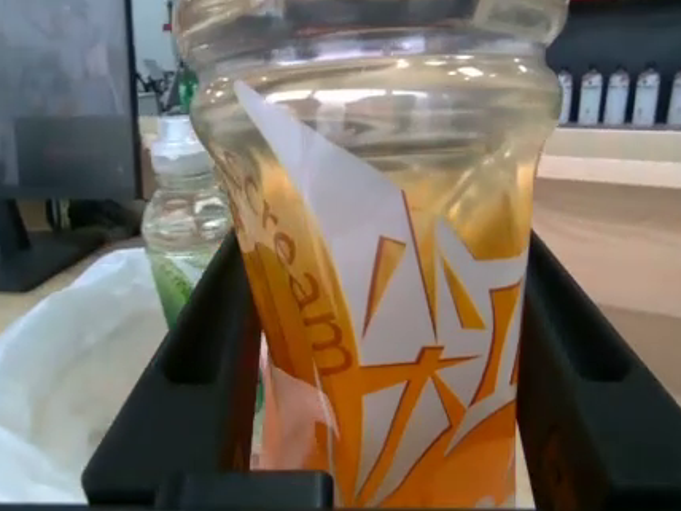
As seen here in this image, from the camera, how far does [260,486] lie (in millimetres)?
63

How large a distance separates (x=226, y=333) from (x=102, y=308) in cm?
33.2

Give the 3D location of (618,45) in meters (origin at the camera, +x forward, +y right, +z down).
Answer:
(1.774, 0.957, -0.726)

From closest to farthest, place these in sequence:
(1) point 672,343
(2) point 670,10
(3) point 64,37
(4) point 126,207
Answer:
1. (1) point 672,343
2. (3) point 64,37
3. (4) point 126,207
4. (2) point 670,10

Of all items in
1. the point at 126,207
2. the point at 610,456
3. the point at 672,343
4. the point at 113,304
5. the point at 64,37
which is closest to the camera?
the point at 610,456

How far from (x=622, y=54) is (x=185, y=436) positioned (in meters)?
2.106

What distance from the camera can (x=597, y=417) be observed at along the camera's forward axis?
0.074m

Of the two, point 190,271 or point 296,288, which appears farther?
point 190,271

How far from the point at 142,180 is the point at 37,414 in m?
0.399

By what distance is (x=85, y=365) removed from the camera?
38.3 centimetres

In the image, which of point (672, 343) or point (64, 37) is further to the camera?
point (64, 37)

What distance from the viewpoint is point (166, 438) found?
0.071 meters

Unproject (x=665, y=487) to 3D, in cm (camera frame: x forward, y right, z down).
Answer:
(6.5, 4.0, 2.9)

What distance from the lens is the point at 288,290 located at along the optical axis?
0.279 ft

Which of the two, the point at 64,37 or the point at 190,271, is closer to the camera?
the point at 190,271

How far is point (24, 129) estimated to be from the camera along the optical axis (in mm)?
661

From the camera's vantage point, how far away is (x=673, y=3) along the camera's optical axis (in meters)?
1.656

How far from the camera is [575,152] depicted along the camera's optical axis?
0.433 meters

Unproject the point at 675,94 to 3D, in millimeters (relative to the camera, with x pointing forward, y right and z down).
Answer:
(1623, 1056, -508)

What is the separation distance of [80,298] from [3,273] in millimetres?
415

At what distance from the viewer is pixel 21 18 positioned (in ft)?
2.087

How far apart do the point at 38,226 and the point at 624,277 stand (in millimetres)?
849

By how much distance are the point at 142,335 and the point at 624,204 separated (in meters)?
0.459
